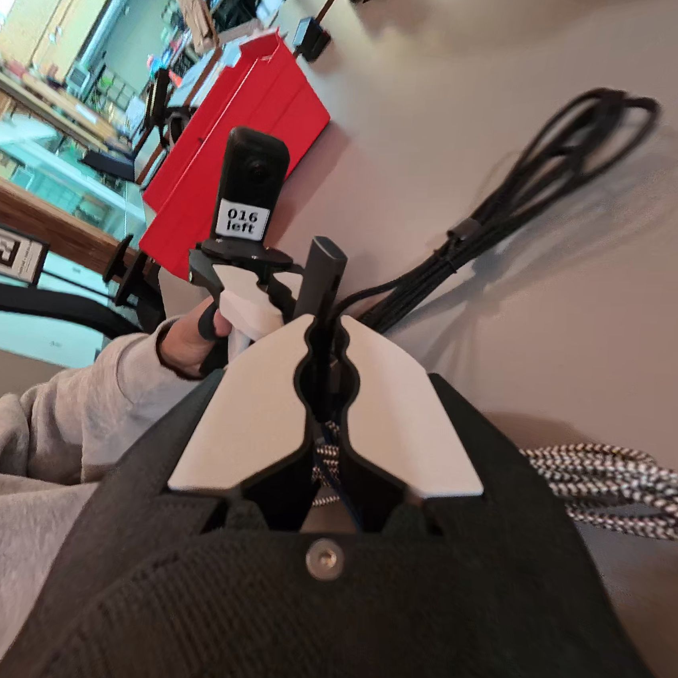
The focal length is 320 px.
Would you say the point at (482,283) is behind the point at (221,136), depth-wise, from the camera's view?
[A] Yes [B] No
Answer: B
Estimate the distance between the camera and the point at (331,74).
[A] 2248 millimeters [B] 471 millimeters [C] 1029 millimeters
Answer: B
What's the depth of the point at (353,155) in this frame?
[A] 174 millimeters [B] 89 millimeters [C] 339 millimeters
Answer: C
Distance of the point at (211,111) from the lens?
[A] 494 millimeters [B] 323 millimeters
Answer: A
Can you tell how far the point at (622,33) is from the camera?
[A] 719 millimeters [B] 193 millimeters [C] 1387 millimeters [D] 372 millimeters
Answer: B
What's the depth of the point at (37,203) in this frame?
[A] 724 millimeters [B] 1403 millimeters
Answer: B
